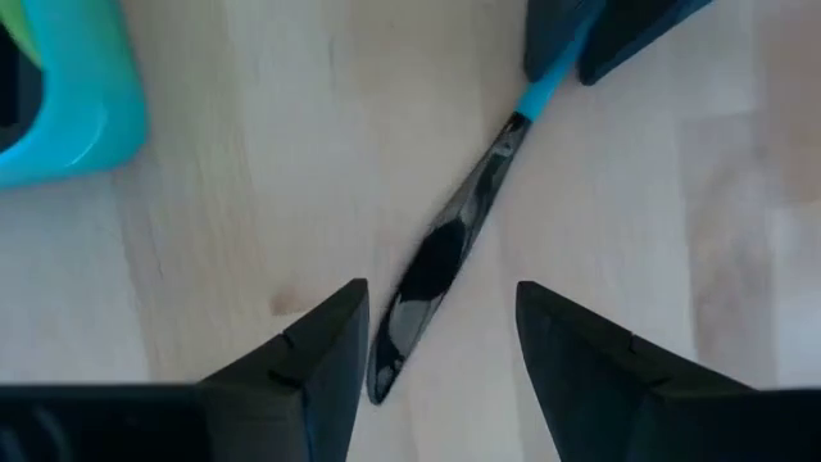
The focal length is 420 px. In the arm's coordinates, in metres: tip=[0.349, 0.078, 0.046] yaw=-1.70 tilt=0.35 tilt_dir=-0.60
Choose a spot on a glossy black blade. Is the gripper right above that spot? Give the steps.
Glossy black blade: at (436, 272)
Spot straight below the gripper: (411, 269)
Gap right in the image ≈ 0.010 m
Gap up in the image ≈ -0.002 m
Image right, in the arm's axes = (cos(yaw), sin(yaw)) = (cos(-1.70), sin(-1.70)) = (-0.129, -0.992)
Image up, in the arm's axes = (-sin(yaw), cos(yaw)) = (0.992, -0.129)
Move = gap right × image right + gap up × image up = 0.010 × (-0.129, -0.992) + (-0.002) × (0.992, -0.129) = (-0.003, -0.010) m
Goal = tip + move = (0.349, 0.078) + (-0.003, -0.010) = (0.346, 0.068) m
Length of the move = √((-0.003)² + (-0.010)²) = 0.010 m
Lined up (within 0.02 m)? 0.010 < 0.02, so yes
